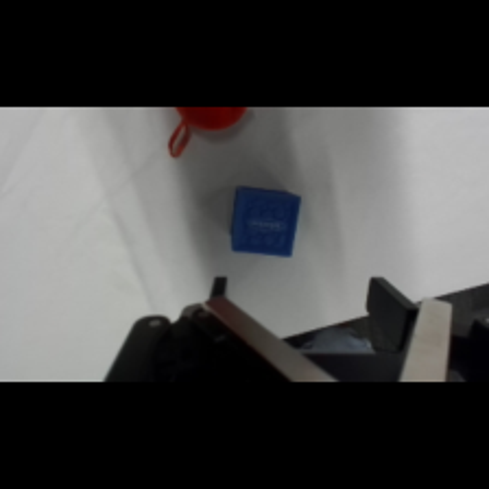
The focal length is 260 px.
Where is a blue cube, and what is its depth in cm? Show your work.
Location: (265, 221)
Opposite edges: (233, 218), (296, 225)
Size in pixels = √((296 − 233)² + (225 − 218)²) = 63 px
Actual size ≈ 5.5 cm
Depth = focal length × actual size ÷ size in pixels = 260 × 5.5 ÷ 63 = 22.7 cm
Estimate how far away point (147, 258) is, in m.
0.28
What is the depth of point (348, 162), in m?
0.27
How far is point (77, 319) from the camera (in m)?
0.30
